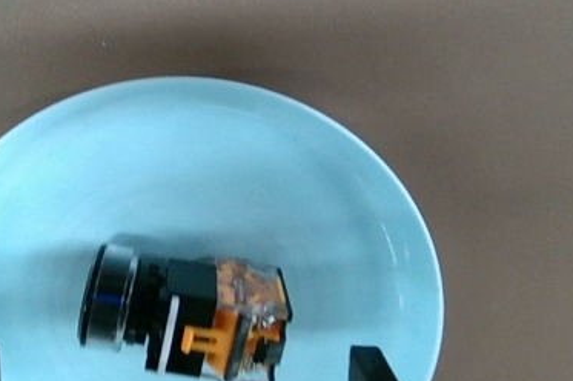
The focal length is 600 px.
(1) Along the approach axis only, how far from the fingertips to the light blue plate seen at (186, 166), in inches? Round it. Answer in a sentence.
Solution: The forward distance from the fingertips along the tool axis to the light blue plate seen at (186, 166) is 2 inches.
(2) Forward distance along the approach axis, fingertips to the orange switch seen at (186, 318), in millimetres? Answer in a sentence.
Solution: Only counting the approach direction, the orange switch seen at (186, 318) is forward of the fingertip plane by 24 millimetres.
